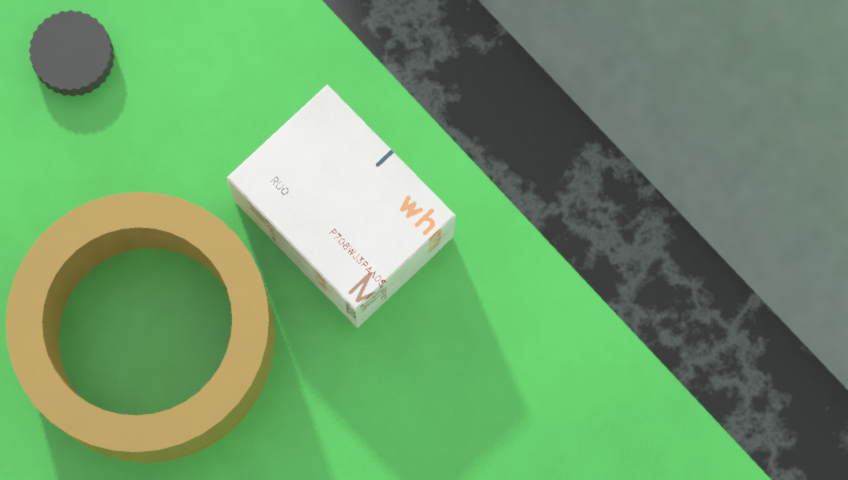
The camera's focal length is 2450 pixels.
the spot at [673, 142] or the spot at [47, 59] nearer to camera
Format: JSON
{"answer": "spot at [47, 59]"}

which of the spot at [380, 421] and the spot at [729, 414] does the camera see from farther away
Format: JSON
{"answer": "spot at [729, 414]"}

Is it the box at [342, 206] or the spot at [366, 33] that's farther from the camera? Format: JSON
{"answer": "spot at [366, 33]"}

